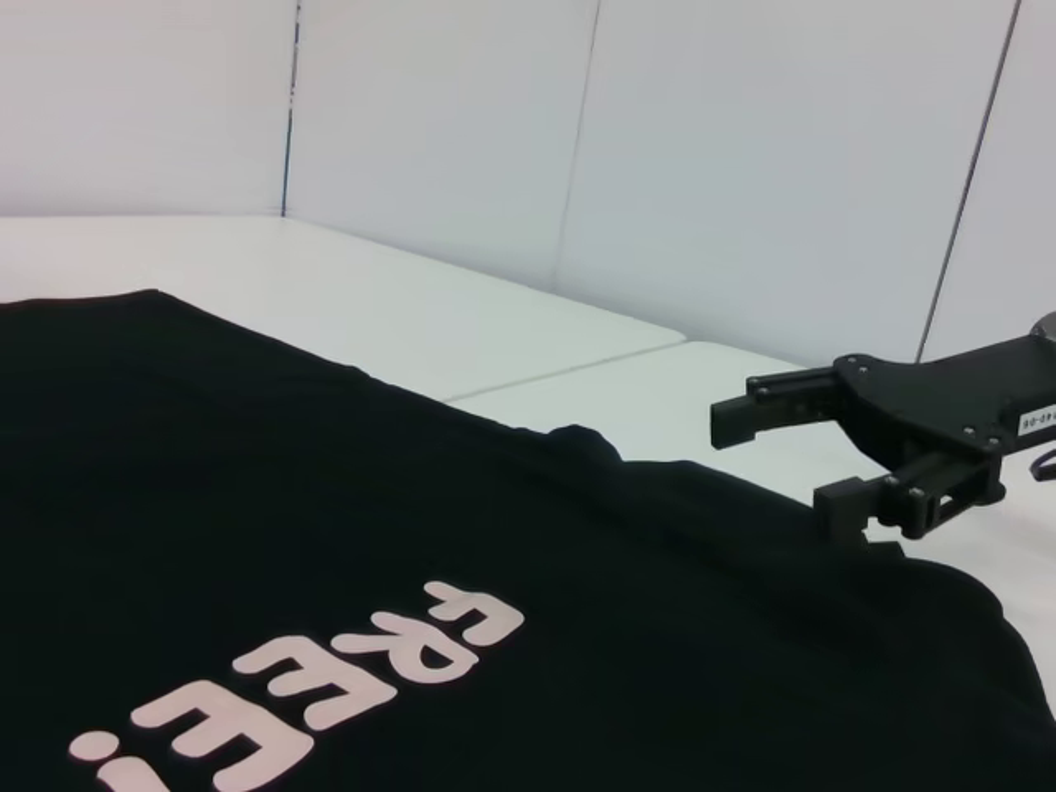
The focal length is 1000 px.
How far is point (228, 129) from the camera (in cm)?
108.1
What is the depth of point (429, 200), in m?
1.063
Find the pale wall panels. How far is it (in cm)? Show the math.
Position in the image: (743, 149)
Edge pixels: (585, 132), (959, 189)
Span in pixels = sqrt((959 - 585)^2 + (189 - 132)^2) = 378 px
True span: about 33.3 cm
Depth = focal length * true span / span in pixels = 1000 * 33.3 / 378 = 88.1 cm
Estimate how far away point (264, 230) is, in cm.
108.1
